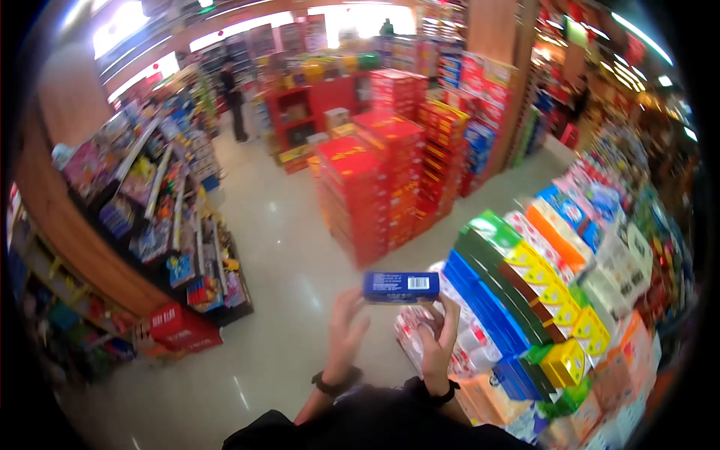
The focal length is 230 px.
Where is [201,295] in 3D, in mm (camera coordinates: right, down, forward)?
(-1007, 483, 1169)

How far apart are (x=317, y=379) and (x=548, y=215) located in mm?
1258

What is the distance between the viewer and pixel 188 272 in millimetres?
1060

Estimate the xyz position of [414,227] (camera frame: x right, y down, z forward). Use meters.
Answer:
(0.479, 0.063, 1.895)

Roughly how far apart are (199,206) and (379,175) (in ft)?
4.739

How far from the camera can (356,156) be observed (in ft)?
4.064

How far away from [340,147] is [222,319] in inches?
61.06

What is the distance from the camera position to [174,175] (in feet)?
4.018

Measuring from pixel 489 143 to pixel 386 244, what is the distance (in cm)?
138.3

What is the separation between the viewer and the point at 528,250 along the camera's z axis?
1.522ft

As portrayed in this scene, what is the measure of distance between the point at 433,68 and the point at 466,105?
215.5 centimetres

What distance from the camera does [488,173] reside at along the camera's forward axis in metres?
2.393

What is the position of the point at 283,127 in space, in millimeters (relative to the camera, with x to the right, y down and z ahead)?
(-827, -1033, 2316)

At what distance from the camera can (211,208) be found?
1.971 metres

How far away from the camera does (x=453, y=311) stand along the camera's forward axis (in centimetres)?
35.2

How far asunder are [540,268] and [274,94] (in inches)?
102.09

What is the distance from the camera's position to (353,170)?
1.197 metres

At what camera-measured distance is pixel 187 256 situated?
1.119 metres
